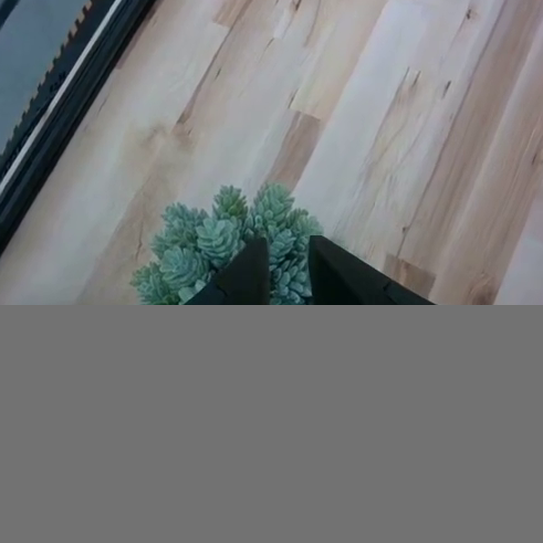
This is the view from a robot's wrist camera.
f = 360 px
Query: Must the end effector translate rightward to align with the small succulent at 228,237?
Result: Nope.
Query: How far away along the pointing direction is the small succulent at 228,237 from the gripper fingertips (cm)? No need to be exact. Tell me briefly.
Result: 6 cm in the pointing direction.
